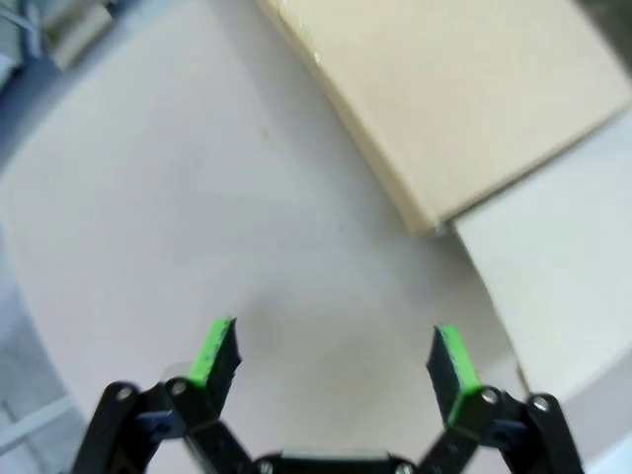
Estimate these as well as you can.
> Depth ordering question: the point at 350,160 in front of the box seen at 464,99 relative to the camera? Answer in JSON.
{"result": false}
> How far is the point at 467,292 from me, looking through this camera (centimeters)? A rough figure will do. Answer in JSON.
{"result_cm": 25}
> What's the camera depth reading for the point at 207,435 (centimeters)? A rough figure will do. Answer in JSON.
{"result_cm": 8}
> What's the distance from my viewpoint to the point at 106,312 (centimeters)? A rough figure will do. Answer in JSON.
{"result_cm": 29}
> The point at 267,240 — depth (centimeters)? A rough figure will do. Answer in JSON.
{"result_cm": 26}
